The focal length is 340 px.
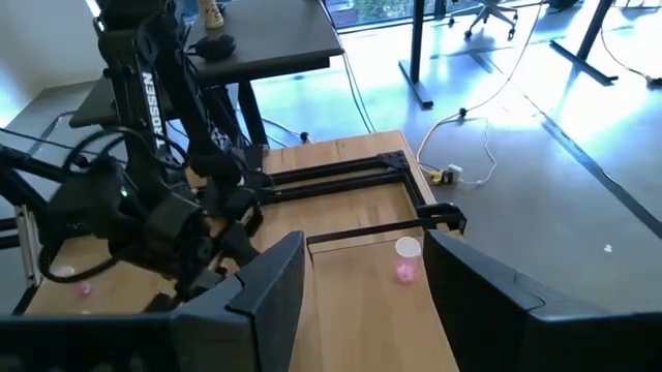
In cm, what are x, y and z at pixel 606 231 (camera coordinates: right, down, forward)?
(128.7, 21.8, 158.8)

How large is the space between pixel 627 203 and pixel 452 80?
1.498 meters

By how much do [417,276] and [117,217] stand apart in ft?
1.062

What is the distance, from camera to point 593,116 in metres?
2.214

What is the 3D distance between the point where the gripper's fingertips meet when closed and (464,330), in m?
0.039

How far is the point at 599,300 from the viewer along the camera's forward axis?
1359mm

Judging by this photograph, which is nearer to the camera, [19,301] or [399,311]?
[399,311]

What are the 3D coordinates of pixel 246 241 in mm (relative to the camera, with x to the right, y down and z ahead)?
(-102, 62, 377)

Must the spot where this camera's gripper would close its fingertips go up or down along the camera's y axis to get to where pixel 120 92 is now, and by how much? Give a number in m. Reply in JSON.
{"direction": "up", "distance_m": 0.124}

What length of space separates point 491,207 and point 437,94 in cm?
116.2

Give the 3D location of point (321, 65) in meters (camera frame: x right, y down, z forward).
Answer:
(-0.044, -0.332, 0.920)

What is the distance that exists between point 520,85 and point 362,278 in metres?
2.714

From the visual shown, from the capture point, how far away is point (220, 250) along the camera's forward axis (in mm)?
369

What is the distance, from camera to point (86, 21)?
294.1 centimetres

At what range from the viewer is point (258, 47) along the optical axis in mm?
945

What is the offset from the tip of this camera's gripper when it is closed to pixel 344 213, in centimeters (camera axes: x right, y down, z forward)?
(0.5, 3.6, 56.7)

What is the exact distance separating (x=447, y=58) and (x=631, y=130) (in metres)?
1.475

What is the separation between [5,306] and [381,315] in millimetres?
674

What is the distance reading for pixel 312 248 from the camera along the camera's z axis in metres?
0.441

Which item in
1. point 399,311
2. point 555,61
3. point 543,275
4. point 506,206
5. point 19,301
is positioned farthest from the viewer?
point 555,61

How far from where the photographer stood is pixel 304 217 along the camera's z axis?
0.679 meters

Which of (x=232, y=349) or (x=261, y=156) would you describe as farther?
(x=261, y=156)

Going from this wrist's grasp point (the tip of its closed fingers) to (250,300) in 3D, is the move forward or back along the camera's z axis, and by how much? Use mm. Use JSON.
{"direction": "back", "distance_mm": 47}

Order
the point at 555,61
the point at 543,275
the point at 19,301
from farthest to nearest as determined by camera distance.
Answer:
the point at 555,61 > the point at 543,275 > the point at 19,301

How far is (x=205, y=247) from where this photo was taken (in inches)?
13.99

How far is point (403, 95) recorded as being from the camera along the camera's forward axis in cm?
262.1
